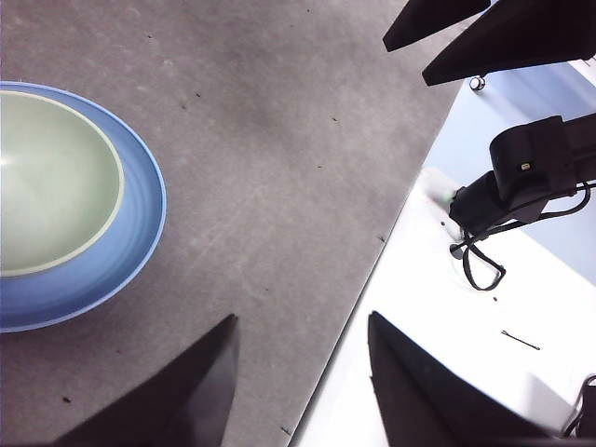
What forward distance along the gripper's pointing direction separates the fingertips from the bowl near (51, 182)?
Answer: Estimated 19.1 cm.
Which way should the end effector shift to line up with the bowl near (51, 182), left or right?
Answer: The bowl near (51, 182)? left.
